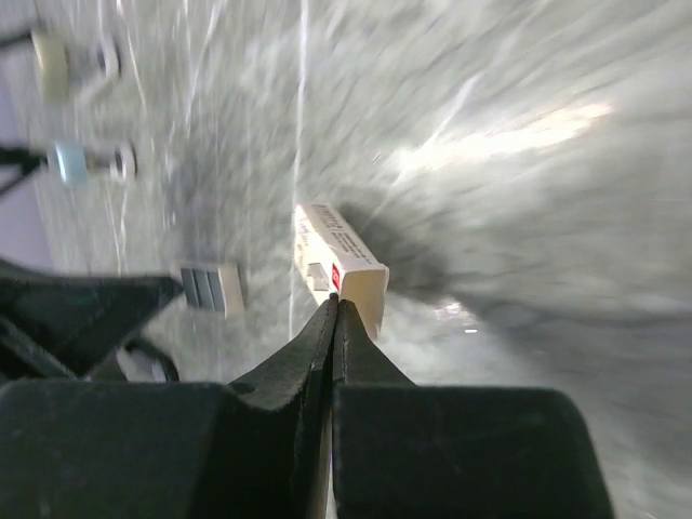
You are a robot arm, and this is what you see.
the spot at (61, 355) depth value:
24.3cm
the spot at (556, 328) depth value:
12.8cm
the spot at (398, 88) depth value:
15.1cm
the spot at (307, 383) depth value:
7.8cm
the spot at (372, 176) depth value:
16.7cm
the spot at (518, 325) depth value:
13.6cm
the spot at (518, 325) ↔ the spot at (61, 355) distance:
24.8cm
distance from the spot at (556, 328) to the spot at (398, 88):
9.6cm
